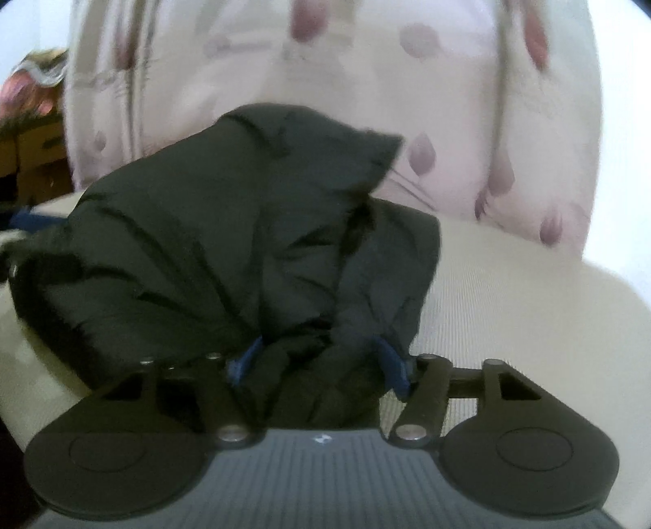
- how about the spot at x=80, y=151, is it farther than 2 m from the camera
1: No
2: Yes
- 1
- Looking at this photo, what's the depth of the spot at x=517, y=315?
1: 0.529 m
2: 0.295 m
- 2
- distance from camera to the spot at x=449, y=222?
1: 0.556 m
2: 0.862 m
3: 2.072 m
4: 1.336 m
- 1
- How far is the spot at x=517, y=315 from the spot at x=551, y=175?
1: 0.219 m
2: 1.011 m
3: 0.365 m
4: 0.607 m
- 3
- What's the camera depth reading for the spot at x=206, y=100?
1: 0.320 m
2: 0.662 m
- 2
- What depth does the camera see the spot at x=551, y=175 at?
1: 0.283 m
2: 0.180 m
3: 0.114 m
4: 0.447 m
- 4
